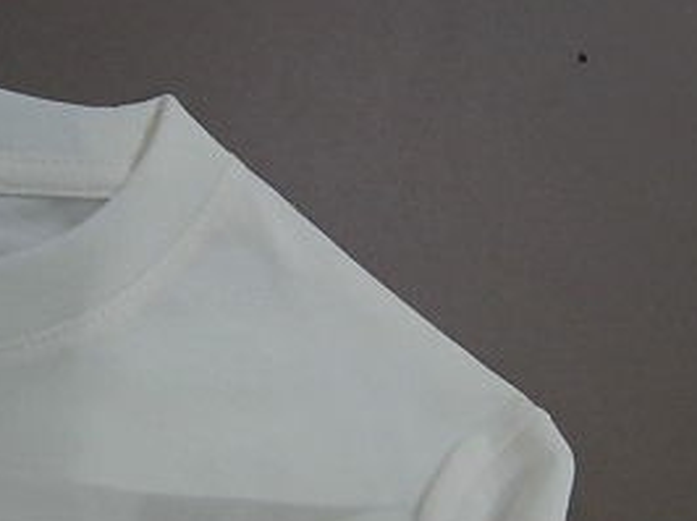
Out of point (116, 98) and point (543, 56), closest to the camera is point (116, 98).
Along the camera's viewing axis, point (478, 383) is 35 centimetres out.
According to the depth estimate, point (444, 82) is 38 centimetres from the camera.
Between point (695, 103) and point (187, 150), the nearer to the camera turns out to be point (187, 150).
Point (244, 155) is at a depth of 34 centimetres.
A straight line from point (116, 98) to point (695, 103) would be 21 centimetres long.
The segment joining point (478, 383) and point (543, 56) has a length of 12 centimetres.
